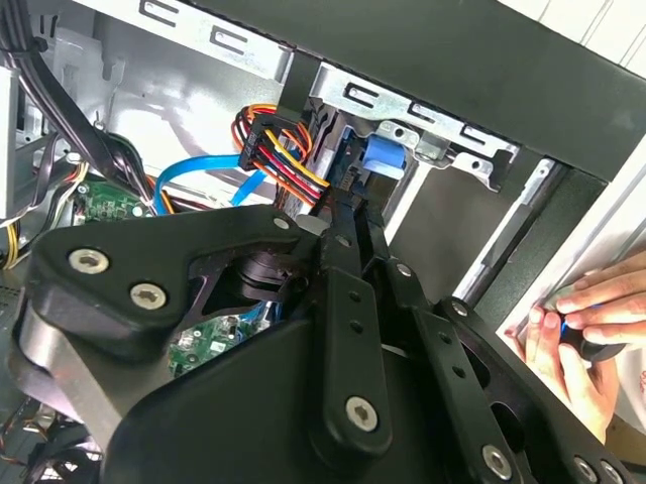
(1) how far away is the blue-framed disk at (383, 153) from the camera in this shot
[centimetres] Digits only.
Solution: 15.9
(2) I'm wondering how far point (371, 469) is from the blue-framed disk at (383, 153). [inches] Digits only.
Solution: 4.8
